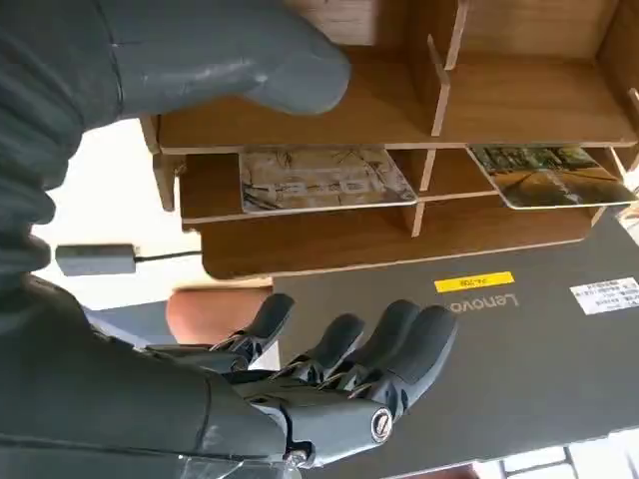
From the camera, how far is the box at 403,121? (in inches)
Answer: 6.6
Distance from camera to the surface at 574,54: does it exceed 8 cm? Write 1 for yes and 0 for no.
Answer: 1
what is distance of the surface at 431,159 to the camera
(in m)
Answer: 0.173
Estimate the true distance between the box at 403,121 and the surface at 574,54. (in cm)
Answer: 10.6
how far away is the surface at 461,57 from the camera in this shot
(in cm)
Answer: 19.2
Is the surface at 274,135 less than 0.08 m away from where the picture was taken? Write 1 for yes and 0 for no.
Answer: 0
